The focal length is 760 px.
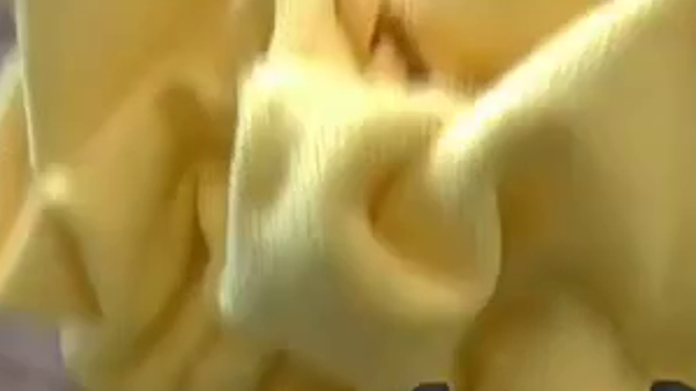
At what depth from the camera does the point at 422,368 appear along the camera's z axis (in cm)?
14.5

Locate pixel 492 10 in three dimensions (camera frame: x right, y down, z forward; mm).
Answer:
(31, -39, 160)

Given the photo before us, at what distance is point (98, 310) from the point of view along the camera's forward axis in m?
0.191

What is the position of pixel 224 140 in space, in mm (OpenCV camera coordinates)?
(-28, -12, 188)

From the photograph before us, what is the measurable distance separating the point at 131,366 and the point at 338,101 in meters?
0.104

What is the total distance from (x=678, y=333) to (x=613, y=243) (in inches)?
1.03

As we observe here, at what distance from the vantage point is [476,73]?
6.51 inches

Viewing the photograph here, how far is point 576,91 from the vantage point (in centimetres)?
12.0

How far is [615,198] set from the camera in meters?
0.126

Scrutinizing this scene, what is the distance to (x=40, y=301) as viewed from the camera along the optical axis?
190mm

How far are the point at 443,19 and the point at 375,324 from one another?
70 millimetres

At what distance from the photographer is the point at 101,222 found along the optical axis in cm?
18.5

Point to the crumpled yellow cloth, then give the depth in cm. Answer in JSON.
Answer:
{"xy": [615, 236], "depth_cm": 12.9}

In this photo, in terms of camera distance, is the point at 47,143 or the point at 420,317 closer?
the point at 420,317

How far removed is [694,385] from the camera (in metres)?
0.140

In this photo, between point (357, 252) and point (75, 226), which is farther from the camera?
point (75, 226)

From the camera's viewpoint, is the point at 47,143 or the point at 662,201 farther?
the point at 47,143

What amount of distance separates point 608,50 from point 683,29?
1.4cm
